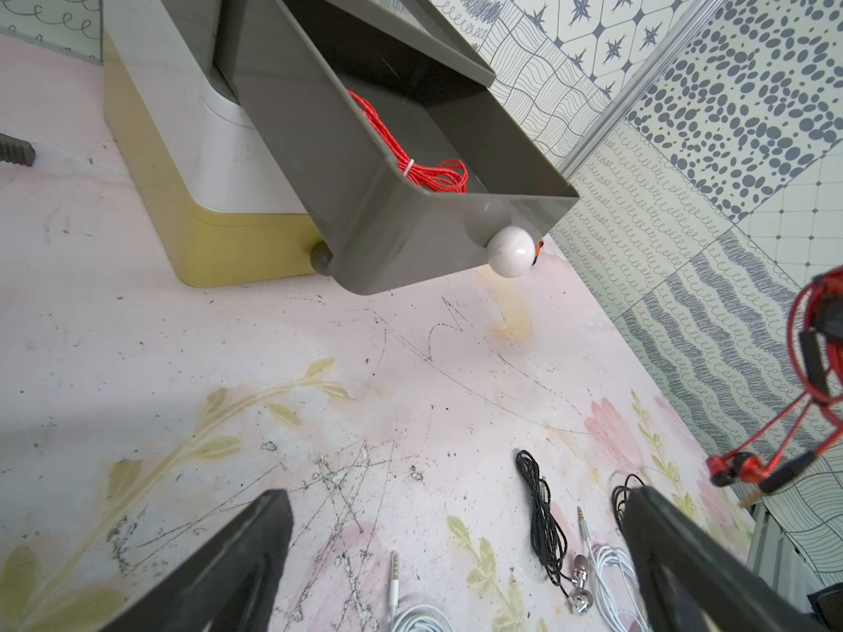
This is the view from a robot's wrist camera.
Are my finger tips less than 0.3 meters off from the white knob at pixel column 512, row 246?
yep
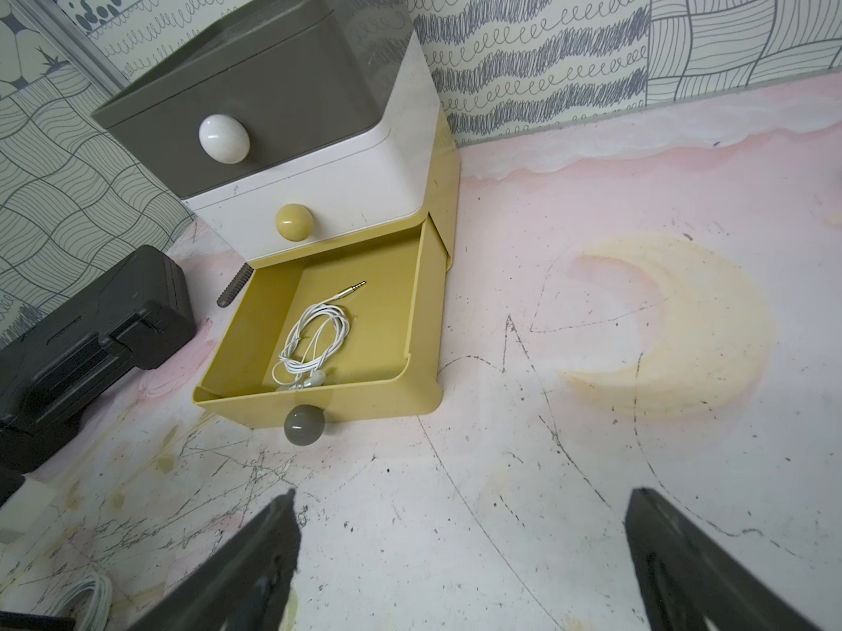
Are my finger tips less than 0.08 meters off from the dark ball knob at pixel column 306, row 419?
nope
